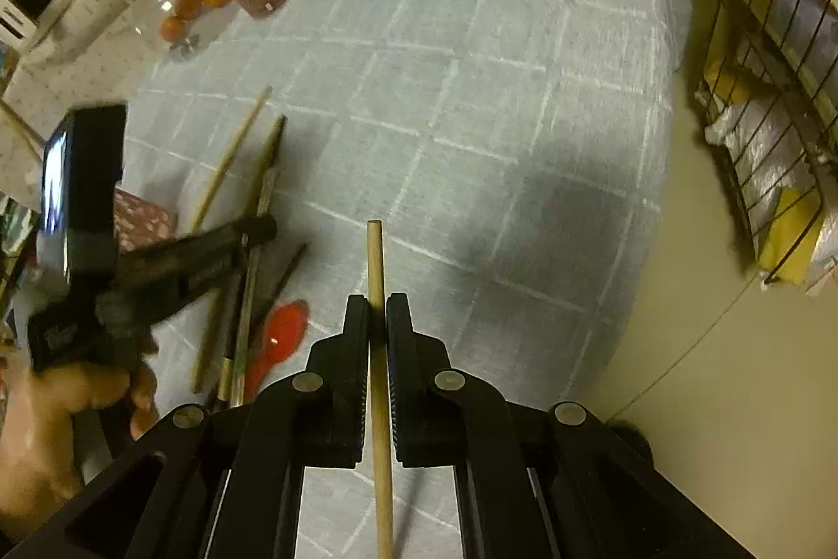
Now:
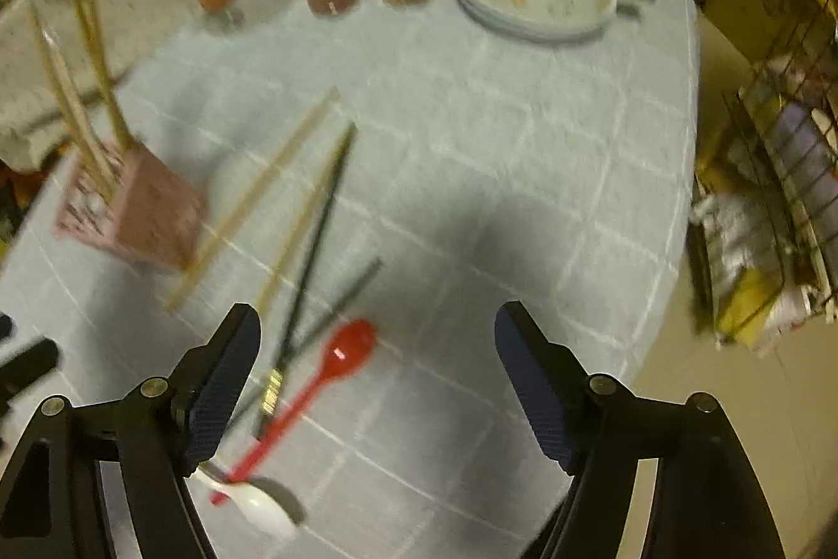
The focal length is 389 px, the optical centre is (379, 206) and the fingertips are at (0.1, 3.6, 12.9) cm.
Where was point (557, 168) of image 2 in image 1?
[487, 110]
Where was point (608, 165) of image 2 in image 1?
[549, 93]
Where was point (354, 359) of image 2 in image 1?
[287, 343]
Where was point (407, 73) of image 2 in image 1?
[330, 51]
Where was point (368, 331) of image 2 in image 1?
[299, 315]
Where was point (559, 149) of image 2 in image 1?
[488, 88]
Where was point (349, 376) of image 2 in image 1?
[287, 360]
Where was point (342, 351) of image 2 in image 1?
[276, 338]
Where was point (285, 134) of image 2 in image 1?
[229, 139]
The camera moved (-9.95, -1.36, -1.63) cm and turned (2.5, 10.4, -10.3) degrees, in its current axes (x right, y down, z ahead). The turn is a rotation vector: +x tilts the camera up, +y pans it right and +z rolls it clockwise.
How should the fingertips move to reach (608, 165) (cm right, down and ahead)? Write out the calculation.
Same point in image 1: (549, 93)
Lens distortion: too large to triangulate
Estimated depth ≈ 26.3 cm
Right of the camera ≈ 17.8 cm
Down from the camera ≈ -3.2 cm
Offset = (right, down, depth) - fingertips = (17.8, -3.2, 26.3) - (0.1, 3.6, 12.9) = (17.7, -6.8, 13.4) cm
If I closed now, would that point be between the fingertips? no
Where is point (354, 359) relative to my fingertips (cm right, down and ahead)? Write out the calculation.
Same point in image 1: (287, 343)
Lens distortion: small
With the camera's turn undone = (287, 343) rotated by (-2.5, -10.4, 10.3) degrees = (179, 346)
Shift in x = 179 - 354 = -175 px
Pixels from centre = 179 - 379 = -200 px
Depth = (focal length * move right - pixels from centre * move ahead) / shift = (389 * (-9.95) - (-200) * (-1.63)) / (-175) = (-3870.55 - 326) / (-175) = -4196.55 / (-175) = 24.0 cm
Right of the camera ≈ -1.6 cm
Down from the camera ≈ 10.0 cm
Offset = (right, down, depth) - fingertips = (-1.6, 10.0, 24.0) - (0.1, 3.6, 12.9) = (-1.7, 6.4, 11.1) cm
If I closed now, would that point be between the fingertips? no
